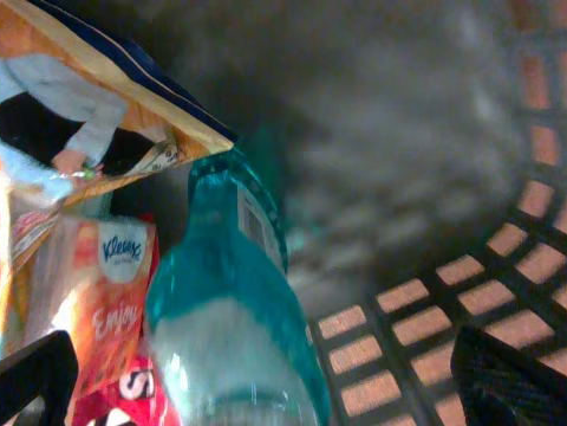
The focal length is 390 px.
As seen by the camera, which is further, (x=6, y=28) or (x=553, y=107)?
(x=553, y=107)

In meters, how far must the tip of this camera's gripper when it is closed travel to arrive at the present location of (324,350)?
0.122

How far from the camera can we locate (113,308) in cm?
16.1

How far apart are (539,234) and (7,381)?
21.7 cm

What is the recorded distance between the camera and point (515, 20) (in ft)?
0.604

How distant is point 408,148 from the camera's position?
0.211 m

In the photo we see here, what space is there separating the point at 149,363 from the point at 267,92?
156 millimetres

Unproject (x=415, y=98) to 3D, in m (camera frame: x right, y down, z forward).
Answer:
(0.069, -0.060, 0.203)

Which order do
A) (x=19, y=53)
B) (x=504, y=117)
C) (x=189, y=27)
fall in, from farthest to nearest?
(x=504, y=117), (x=189, y=27), (x=19, y=53)

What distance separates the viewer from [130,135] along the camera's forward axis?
0.131 meters

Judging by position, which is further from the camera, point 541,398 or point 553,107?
point 553,107

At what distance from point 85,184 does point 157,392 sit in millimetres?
130

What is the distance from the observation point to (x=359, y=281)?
232mm

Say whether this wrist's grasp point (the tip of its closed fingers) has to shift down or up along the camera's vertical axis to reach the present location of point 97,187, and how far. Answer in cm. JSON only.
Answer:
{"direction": "up", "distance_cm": 4.3}

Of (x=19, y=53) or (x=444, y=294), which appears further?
(x=444, y=294)

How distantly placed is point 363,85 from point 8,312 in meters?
0.184

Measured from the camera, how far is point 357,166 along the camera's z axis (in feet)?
0.697

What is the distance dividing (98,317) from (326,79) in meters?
0.153

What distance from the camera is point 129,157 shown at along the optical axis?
0.127 metres

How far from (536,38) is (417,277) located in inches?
5.08

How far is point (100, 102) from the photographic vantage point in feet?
0.430

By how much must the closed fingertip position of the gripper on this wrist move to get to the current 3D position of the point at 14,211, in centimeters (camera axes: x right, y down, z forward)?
(-7.8, -3.5, 2.0)

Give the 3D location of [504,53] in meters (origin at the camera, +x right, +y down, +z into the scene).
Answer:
(0.109, -0.078, 0.192)

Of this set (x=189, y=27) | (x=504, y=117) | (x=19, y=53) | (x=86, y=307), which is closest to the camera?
(x=19, y=53)

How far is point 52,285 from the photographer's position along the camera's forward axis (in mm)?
142

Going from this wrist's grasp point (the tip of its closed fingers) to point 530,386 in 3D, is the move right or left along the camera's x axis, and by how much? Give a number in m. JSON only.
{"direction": "right", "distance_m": 0.049}

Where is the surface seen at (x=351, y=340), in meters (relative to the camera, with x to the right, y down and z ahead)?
(0.036, 0.067, 0.205)
